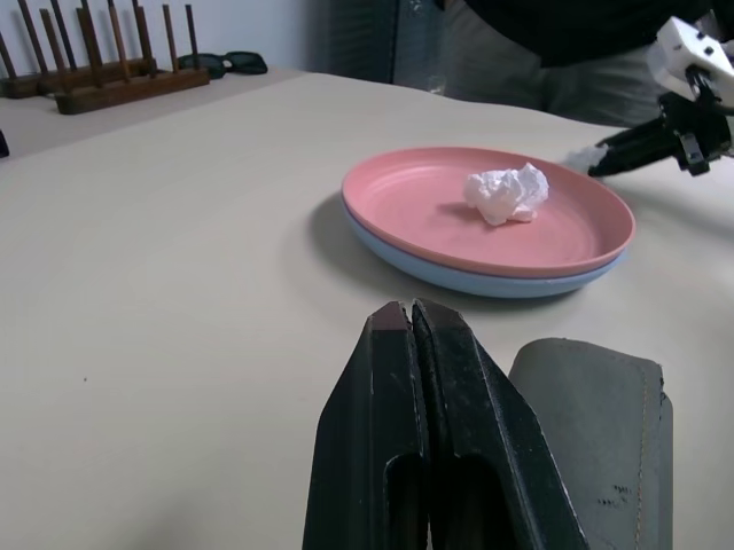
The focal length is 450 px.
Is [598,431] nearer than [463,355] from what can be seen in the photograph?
No

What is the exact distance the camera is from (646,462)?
0.13 m

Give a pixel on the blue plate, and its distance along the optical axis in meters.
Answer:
(470, 283), 0.235 meters

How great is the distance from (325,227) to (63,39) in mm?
493

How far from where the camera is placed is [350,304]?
23.7 cm

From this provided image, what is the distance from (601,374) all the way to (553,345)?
0.066 feet

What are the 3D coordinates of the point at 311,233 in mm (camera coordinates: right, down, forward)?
(-38, -28, 294)

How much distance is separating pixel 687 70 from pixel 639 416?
261mm

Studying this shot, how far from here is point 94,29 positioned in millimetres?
561

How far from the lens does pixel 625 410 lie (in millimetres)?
148

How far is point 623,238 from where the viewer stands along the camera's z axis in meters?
0.26

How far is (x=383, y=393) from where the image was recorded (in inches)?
2.55

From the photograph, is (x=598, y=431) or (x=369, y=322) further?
(x=598, y=431)

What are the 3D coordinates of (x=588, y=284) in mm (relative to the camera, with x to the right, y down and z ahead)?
(123, 5, 254)

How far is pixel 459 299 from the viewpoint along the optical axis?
0.24 meters

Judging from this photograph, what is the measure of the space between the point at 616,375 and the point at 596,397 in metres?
0.02

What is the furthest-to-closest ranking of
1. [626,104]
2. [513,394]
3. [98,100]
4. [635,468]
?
[626,104], [98,100], [635,468], [513,394]

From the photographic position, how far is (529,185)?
30.2cm
